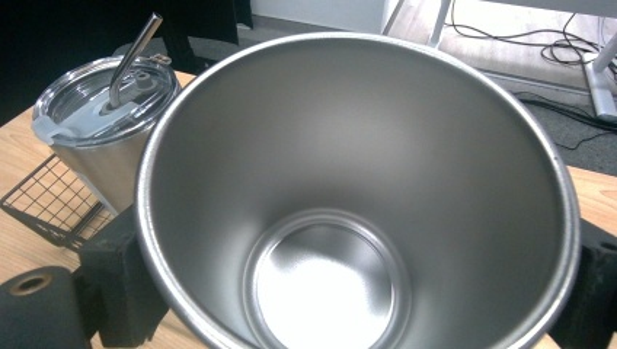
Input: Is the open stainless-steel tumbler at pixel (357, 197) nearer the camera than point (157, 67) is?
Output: yep
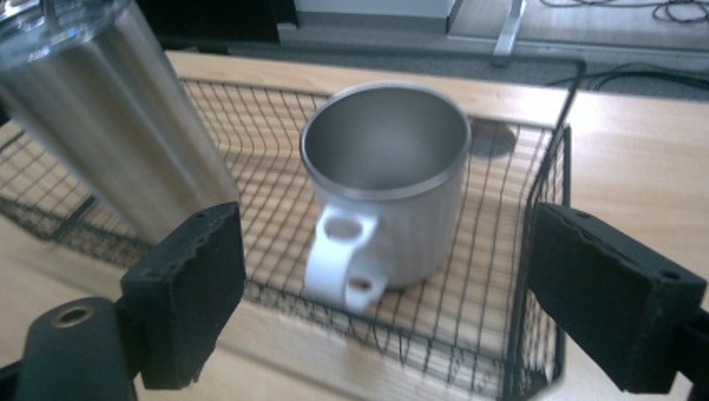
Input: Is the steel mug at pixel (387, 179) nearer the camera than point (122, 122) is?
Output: nope
